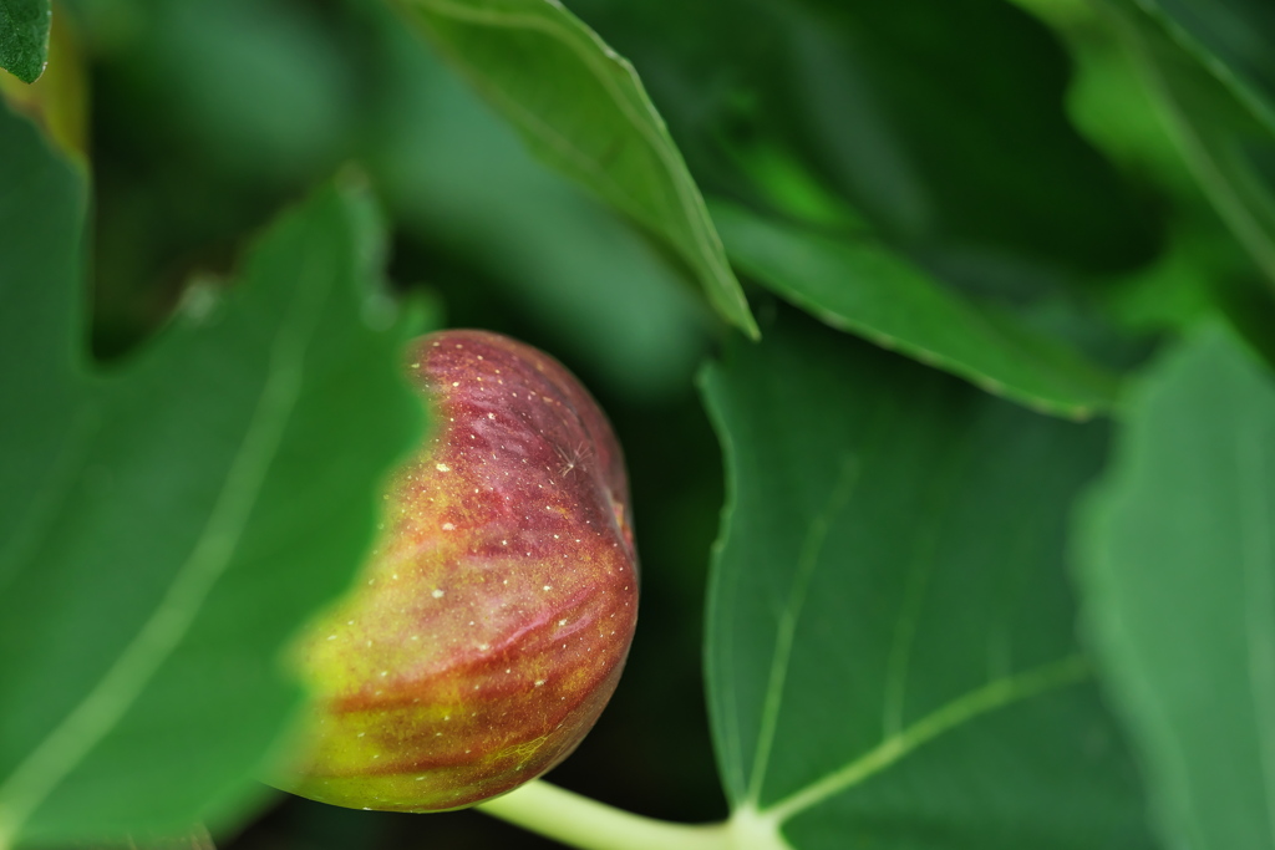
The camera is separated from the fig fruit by 18 centimetres.
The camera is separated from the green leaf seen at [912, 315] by 24 centimetres.
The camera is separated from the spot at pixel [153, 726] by 15 centimetres.
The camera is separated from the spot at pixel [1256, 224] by 26 centimetres.
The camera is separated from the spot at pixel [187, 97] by 31 centimetres.
